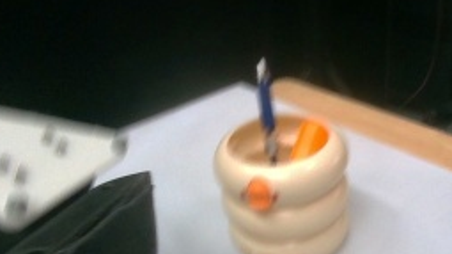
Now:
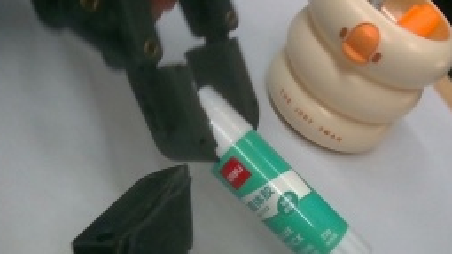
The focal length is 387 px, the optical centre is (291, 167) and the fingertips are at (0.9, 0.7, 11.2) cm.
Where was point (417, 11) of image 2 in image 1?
[304, 128]
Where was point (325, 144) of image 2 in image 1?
out of view
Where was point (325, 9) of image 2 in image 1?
[226, 184]
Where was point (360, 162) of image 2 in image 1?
out of view
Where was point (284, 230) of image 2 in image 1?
out of view
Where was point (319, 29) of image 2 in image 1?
[233, 197]
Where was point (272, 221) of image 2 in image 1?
out of view
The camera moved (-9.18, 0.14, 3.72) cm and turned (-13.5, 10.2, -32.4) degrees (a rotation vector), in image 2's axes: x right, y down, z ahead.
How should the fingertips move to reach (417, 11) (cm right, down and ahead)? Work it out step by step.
Match in image 1: (304, 128)
Lens distortion: small
Without the rotation = (304, 128) rotated by (13.5, -10.2, 32.4) degrees = (283, 31)
Shift in x = 283 - 417 = -134 px
Pixels from centre = 283 - 291 = -8 px
Depth = (focal length * move right - pixels from centre * move ahead) / shift = (387 * (-9.18) - (-8) * 3.72) / (-134) = (-3552.66 - (-29.76)) / (-134) = -3522.9 / (-134) = 26.3 cm
Right of the camera = (x - centre x) * depth / focal length = (417 - 291) * 26.3 / 387 = 8.6 cm
Down from the camera = (y - centre y) * depth / focal length = (11 - 167) * 26.3 / 387 = -10.6 cm
Offset = (right, down, depth) - fingertips = (8.6, -10.6, 26.3) - (0.9, 0.7, 11.2) = (7.7, -11.3, 15.1) cm
Between the fingers? no
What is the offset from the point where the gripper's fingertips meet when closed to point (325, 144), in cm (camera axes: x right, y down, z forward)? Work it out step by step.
Match in image 1: out of view, so can't triangulate
Estimated depth: about 26.3 cm
Right of the camera = (x - centre x) * depth / focal length = (325 - 291) * 26.3 / 387 = 2.3 cm
Down from the camera = (y - centre y) * depth / focal length = (144 - 167) * 26.3 / 387 = -1.6 cm
Offset = (right, down, depth) - fingertips = (2.3, -1.6, 26.3) - (0.9, 0.7, 11.2) = (1.4, -2.3, 15.1) cm
Between the fingers? no
